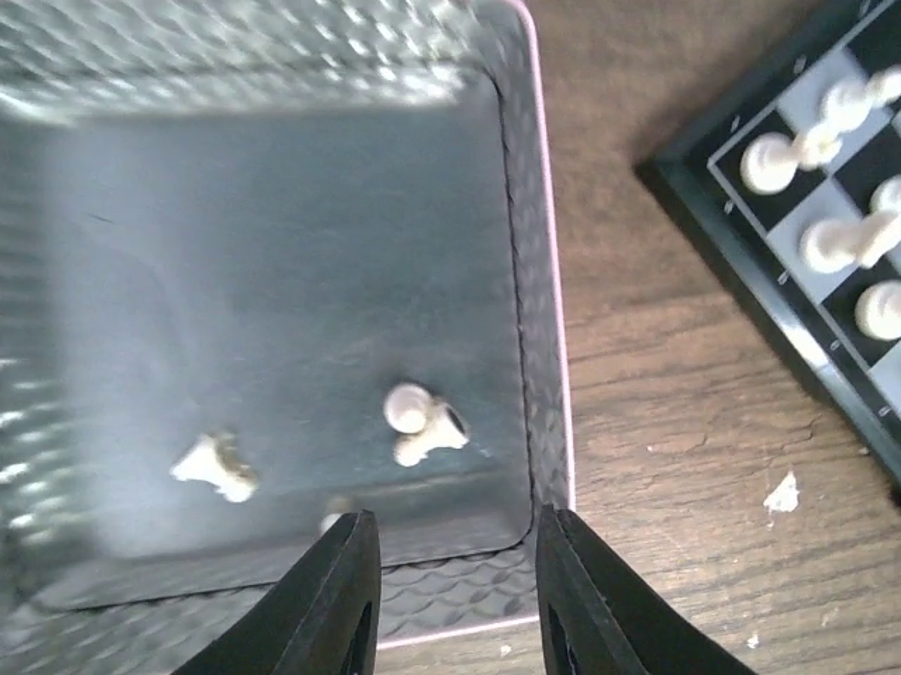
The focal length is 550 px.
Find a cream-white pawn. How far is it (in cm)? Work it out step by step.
Pixel: (877, 312)
Opposite edges: (877, 284), (877, 339)
Apparent span = 339 - 284 = 55 px
Real span ≈ 1.9 cm
Distance = focal length · real span / apparent span = 550 · 1.9 / 55 = 19.0 cm
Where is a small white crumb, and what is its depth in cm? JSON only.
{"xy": [783, 498], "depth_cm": 21.4}
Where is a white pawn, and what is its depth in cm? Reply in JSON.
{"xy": [775, 158], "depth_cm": 18.0}
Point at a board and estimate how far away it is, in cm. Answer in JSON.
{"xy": [746, 232], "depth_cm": 18.8}
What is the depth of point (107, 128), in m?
0.18
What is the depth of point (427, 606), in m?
0.17
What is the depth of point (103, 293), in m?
0.18
